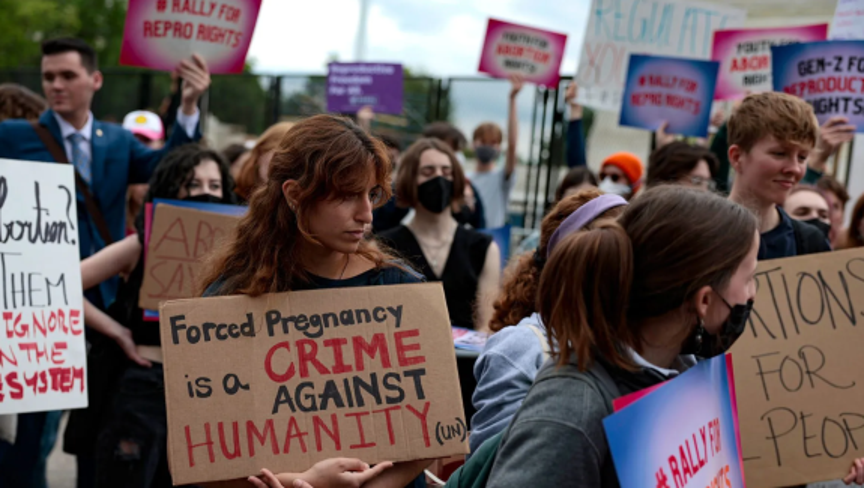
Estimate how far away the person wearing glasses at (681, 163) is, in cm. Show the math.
Edge pixels: (647, 166), (717, 166)
Real size ~ 37.2 cm
Apparent size = 717 - 647 = 70 px
Focal length ~ 950 px
Distance = focal length * real size / apparent size = 950 * 37.2 / 70 = 504.9 cm
